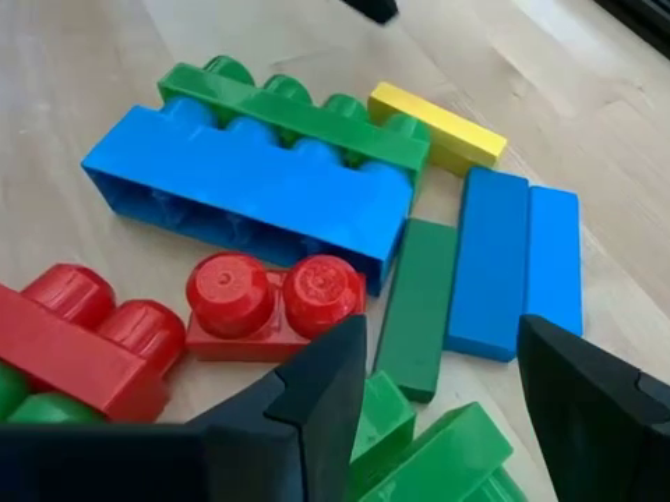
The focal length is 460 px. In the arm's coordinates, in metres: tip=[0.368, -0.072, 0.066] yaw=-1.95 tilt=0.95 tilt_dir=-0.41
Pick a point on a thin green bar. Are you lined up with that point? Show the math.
Thin green bar: at (416, 307)
Where the gripper would land if lowered straight down: (421, 408)
Gap right in the picture ≈ -0.002 m
Gap up in the picture ≈ 0.037 m
Picture right, in the arm's axes = (cos(yaw), sin(yaw)) = (cos(-1.95), sin(-1.95)) = (-0.370, -0.929)
Picture up, in the arm's axes = (-sin(yaw), cos(yaw)) = (0.929, -0.370)
Move = gap right · picture right + gap up · picture up = -0.002 · (-0.370, -0.929) + 0.037 · (0.929, -0.370) = (0.035, -0.012) m
Target = tip + move = (0.368, -0.072) + (0.035, -0.012) = (0.403, -0.084) m
Length of the move = √(0.035² + (-0.012)²) = 0.037 m
Lined up (within 0.02 m)? 0.037 ≥ 0.02, so no
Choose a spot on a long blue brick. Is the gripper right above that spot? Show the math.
Long blue brick: at (250, 181)
Where the gripper would land if lowered straight down: (421, 408)
Gap right in the picture ≈ -0.069 m
Gap up in the picture ≈ 0.079 m
Picture right, in the arm's axes = (cos(yaw), sin(yaw)) = (cos(-1.95), sin(-1.95)) = (-0.370, -0.929)
Picture up, in the arm's axes = (-sin(yaw), cos(yaw)) = (0.929, -0.370)
Move = gap right · picture right + gap up · picture up = -0.069 · (-0.370, -0.929) + 0.079 · (0.929, -0.370) = (0.099, 0.035) m
Target = tip + move = (0.368, -0.072) + (0.099, 0.035) = (0.467, -0.037) m
Length of the move = √(0.099² + 0.035²) = 0.105 m
Lined up (within 0.02 m)? 0.105 ≥ 0.02, so no
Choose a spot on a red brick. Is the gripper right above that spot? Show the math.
Red brick: at (274, 300)
Where the gripper would land if lowered straight down: (421, 408)
Gap right in the picture ≈ -0.055 m
Gap up in the picture ≈ 0.032 m
Picture right, in the arm's axes = (cos(yaw), sin(yaw)) = (cos(-1.95), sin(-1.95)) = (-0.370, -0.929)
Picture up, in the arm's axes = (-sin(yaw), cos(yaw)) = (0.929, -0.370)
Move = gap right · picture right + gap up · picture up = -0.055 · (-0.370, -0.929) + 0.032 · (0.929, -0.370) = (0.050, 0.039) m
Target = tip + move = (0.368, -0.072) + (0.050, 0.039) = (0.418, -0.033) m
Length of the move = √(0.050² + 0.039²) = 0.063 m
Lined up (within 0.02 m)? 0.063 ≥ 0.02, so no
